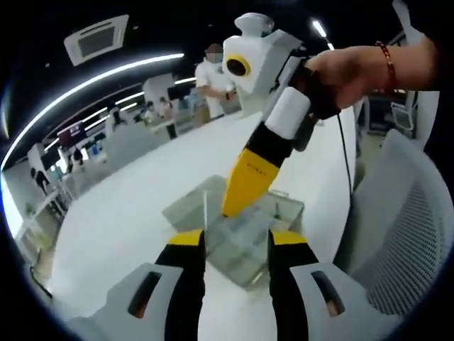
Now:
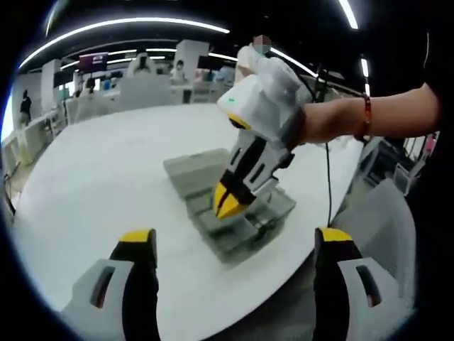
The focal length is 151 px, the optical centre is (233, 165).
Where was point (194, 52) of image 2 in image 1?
[161, 87]
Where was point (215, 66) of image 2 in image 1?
[185, 92]
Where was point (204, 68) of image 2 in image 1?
[176, 98]
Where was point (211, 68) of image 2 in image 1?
[181, 96]
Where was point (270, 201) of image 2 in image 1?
[279, 210]
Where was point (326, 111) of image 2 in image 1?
moved
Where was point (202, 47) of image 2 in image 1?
[166, 79]
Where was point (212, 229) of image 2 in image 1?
[230, 261]
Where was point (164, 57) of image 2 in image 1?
[135, 104]
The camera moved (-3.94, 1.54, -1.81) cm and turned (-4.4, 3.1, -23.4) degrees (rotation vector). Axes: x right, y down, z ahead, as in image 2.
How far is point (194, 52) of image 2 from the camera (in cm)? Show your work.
Match in image 1: (161, 87)
Lens distortion: too large to triangulate
Depth by eye ≈ 344.2 cm
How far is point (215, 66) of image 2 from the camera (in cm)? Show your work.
Match in image 1: (185, 92)
Lens distortion: too large to triangulate
Depth by eye ≈ 338.1 cm
